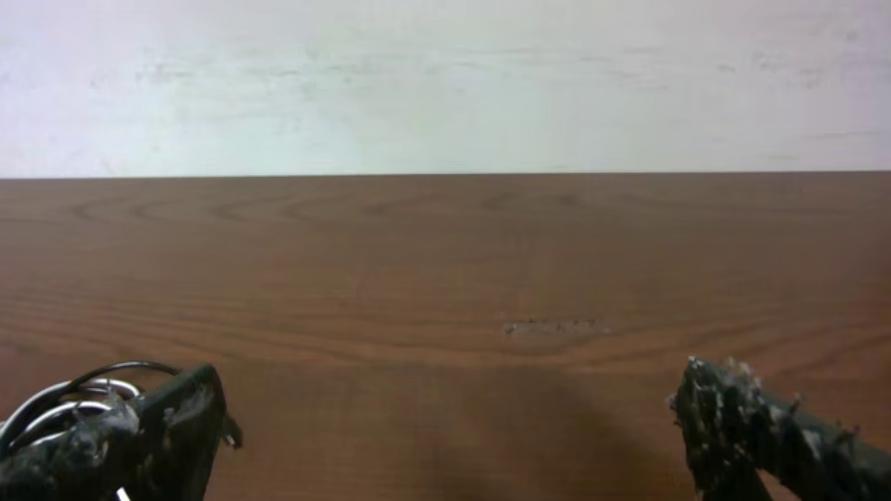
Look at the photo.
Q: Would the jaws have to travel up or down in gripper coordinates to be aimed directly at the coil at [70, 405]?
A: Down.
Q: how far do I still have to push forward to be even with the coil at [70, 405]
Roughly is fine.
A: 15 cm.
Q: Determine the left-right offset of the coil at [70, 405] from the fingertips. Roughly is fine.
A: 24 cm left.
